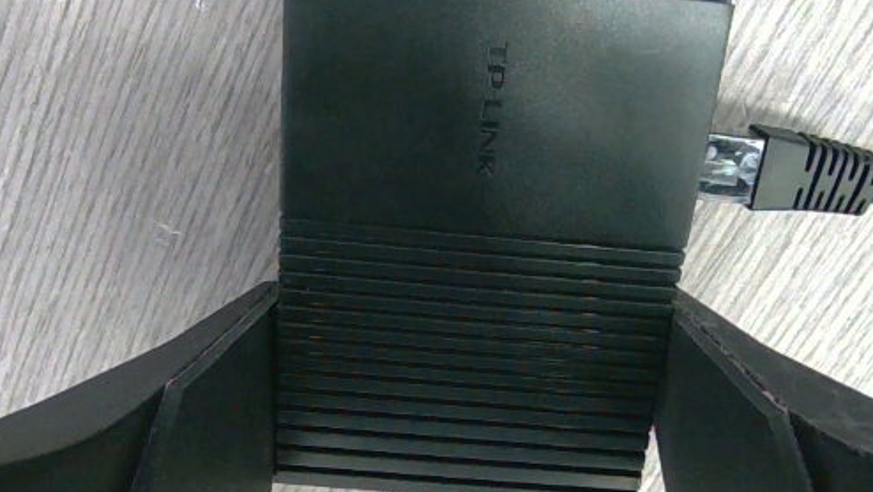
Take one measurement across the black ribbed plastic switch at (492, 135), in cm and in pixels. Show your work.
Real size ≈ 6.3 cm
Edge pixels: (284, 128), (704, 143)
Apparent size = sqrt((704 - 284)^2 + (143 - 128)^2) = 420 px
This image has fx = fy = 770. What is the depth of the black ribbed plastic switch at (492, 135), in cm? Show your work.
Distance from the camera = focal length * real size / apparent size = 770 * 6.3 / 420 = 11.6 cm
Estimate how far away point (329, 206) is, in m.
0.118
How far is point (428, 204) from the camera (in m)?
0.118
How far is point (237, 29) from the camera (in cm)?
13.5
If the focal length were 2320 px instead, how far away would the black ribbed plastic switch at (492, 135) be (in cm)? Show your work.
Distance from the camera = focal length * real size / apparent size = 2320 * 6.3 / 420 = 34.8 cm
